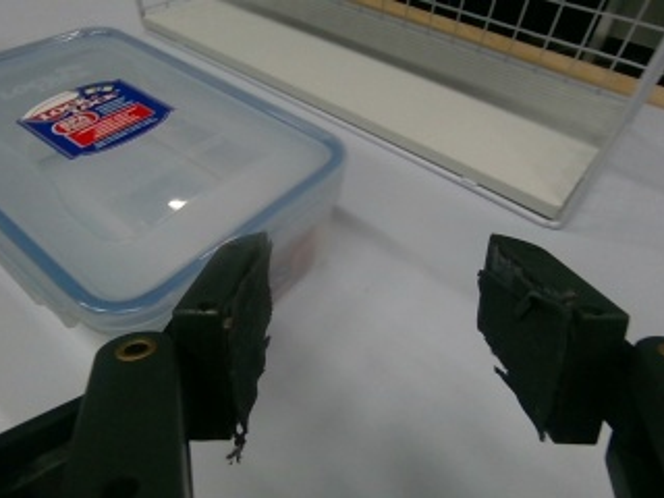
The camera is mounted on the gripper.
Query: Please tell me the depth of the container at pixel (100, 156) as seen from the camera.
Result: Roughly 17.8 centimeters.
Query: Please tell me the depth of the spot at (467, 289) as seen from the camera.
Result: Roughly 23.4 centimeters.
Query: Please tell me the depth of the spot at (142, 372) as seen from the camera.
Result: Roughly 6.3 centimeters.
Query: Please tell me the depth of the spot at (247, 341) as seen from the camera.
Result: Roughly 8.0 centimeters.
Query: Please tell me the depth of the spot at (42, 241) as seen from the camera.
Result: Roughly 15.0 centimeters.
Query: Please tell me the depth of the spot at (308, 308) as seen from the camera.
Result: Roughly 22.1 centimeters.
